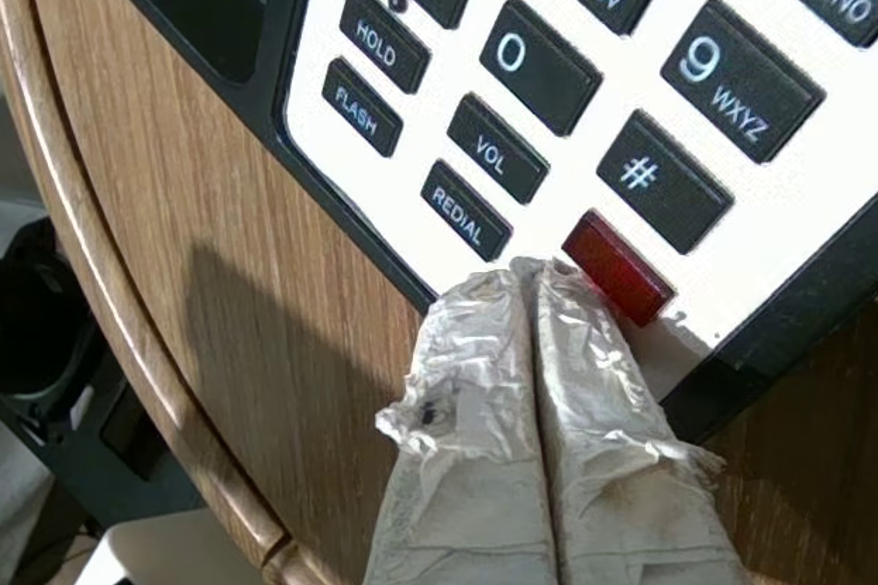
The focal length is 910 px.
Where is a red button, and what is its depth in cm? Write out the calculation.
Position in the image: (633, 285)
Endpoints: (574, 228), (658, 311)
Size in the image = √((658 − 574)² + (311 − 228)²) = 118 px
True size ≈ 1.4 cm
Distance = focal length × true size ÷ size in the image = 910 × 1.4 ÷ 118 = 10.8 cm
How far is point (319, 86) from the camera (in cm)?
13.8
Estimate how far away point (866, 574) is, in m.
0.147
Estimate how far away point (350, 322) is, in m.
0.206
